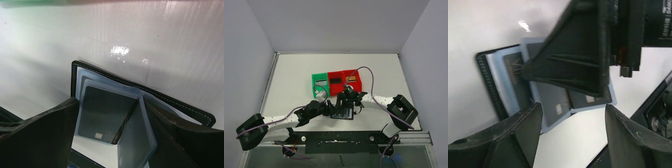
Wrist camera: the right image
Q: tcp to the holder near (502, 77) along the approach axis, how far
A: approx. 0.036 metres
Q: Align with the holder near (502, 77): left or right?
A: left
